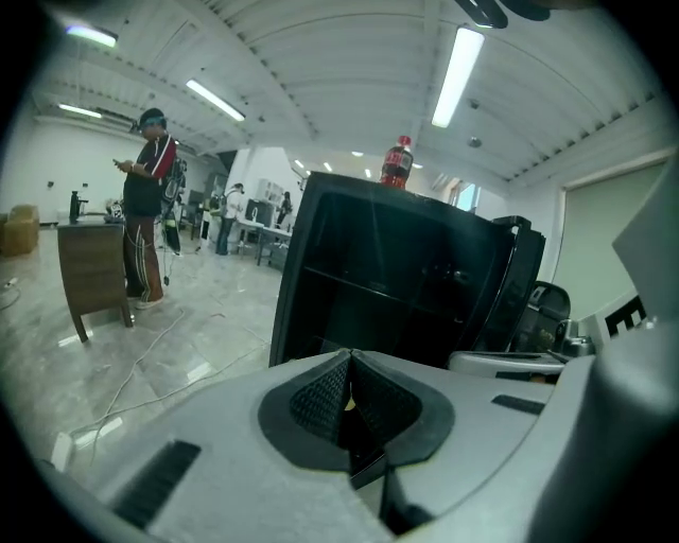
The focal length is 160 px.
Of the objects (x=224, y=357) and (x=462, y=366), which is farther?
(x=224, y=357)

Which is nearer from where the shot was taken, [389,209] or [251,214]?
[389,209]

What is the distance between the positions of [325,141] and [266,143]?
4.656 feet

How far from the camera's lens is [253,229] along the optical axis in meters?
3.13

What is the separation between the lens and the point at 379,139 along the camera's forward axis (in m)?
2.34

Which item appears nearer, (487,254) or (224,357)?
(487,254)

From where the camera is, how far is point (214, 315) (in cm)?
117.8

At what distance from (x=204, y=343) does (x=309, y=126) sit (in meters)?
3.44

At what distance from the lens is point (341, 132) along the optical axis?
7.832ft

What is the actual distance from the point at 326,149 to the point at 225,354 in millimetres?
3432

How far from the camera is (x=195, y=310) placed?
1.12 m

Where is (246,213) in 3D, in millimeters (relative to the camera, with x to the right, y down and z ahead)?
(-2171, -1284, 3171)

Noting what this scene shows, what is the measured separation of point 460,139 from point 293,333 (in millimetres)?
2973

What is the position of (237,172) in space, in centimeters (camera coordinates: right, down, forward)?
(-261.9, -243.0, 316.1)

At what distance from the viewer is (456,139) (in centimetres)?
163.4

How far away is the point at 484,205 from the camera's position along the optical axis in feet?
9.02

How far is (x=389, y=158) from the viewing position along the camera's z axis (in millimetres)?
276

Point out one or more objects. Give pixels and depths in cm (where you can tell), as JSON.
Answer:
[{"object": "wooden cabinet", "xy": [93, 270]}, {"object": "fridge", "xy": [408, 270]}, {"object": "bottle", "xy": [398, 162], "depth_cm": 26.7}, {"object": "person", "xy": [146, 203]}]
